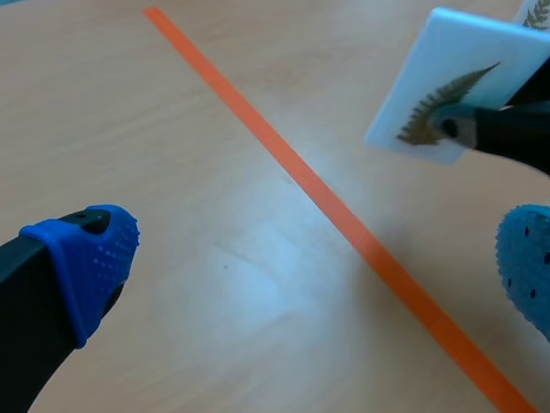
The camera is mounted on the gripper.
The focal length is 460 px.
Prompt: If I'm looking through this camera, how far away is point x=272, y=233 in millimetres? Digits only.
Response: 348

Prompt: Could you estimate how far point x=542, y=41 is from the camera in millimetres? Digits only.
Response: 215

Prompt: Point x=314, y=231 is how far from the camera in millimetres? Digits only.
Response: 348

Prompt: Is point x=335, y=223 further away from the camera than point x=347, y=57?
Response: no

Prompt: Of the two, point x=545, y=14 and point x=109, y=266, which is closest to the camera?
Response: point x=109, y=266

